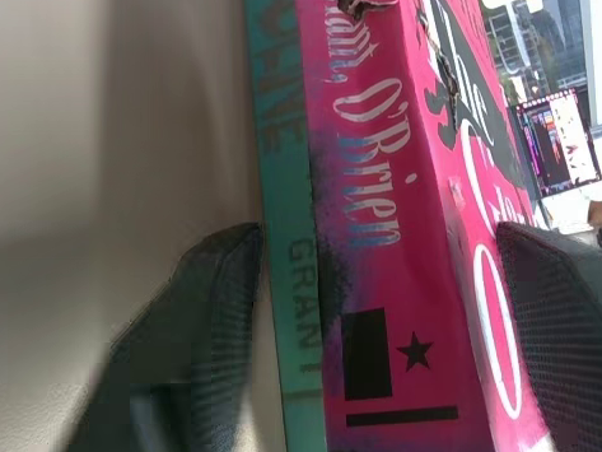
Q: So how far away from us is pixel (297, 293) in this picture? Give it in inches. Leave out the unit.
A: 5.0
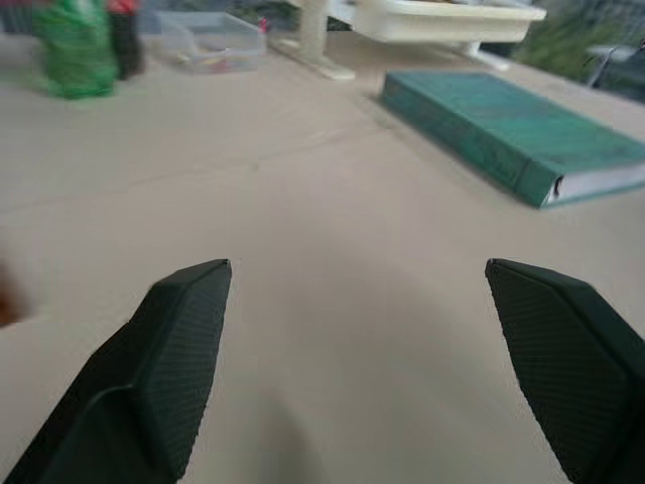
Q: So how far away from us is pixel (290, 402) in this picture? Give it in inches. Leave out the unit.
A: 5.9
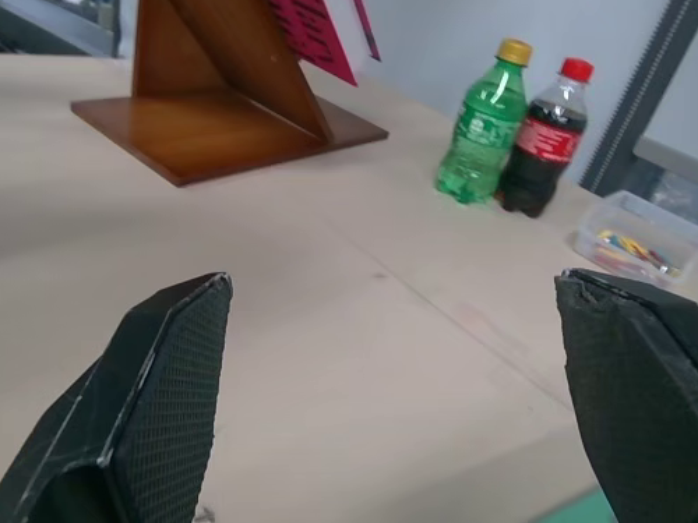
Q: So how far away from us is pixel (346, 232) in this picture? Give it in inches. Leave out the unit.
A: 17.2
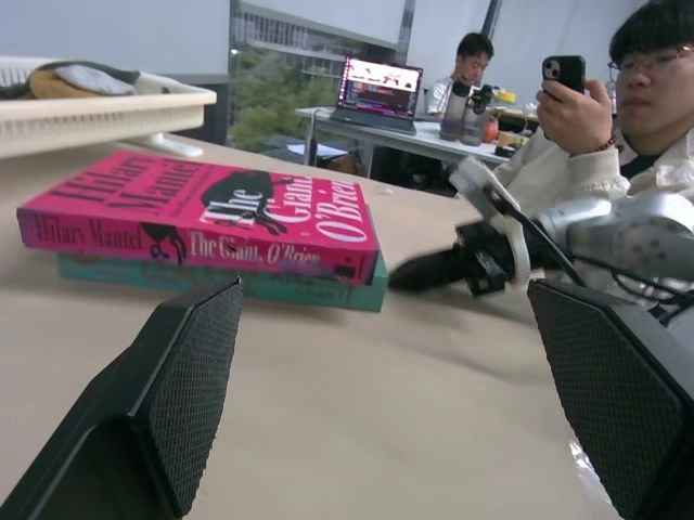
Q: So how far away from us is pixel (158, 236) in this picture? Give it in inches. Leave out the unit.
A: 10.9
